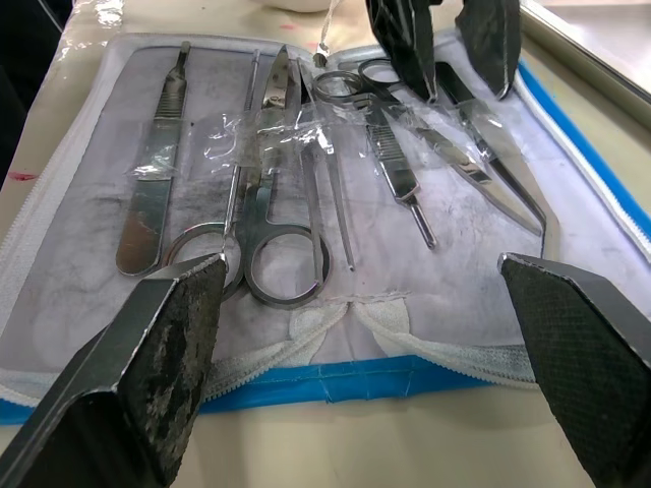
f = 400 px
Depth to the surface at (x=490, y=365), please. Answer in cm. 9.5
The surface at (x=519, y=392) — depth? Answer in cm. 9.6
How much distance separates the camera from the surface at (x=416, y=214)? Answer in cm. 12.3
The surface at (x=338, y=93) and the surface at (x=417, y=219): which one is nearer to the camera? surface at (x=417, y=219)
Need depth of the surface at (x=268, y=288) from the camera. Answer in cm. 10.6
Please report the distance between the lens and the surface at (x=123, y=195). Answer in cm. 12.3
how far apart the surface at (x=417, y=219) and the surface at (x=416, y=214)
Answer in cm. 0.2
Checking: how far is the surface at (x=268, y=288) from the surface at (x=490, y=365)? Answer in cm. 5.8
